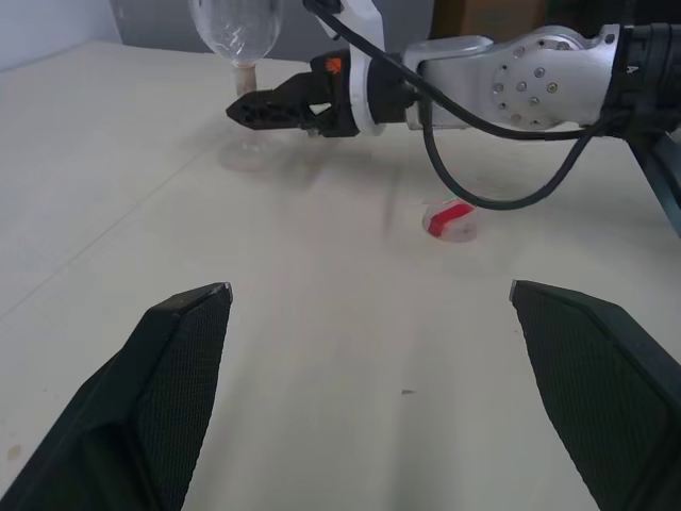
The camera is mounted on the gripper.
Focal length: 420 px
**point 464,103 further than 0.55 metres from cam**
no

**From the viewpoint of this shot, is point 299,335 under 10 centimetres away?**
no

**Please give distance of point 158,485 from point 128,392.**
about 1.6 centimetres

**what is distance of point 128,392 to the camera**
about 6.0 centimetres

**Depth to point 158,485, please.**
about 6.4 centimetres

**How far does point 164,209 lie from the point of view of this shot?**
about 34.1 centimetres

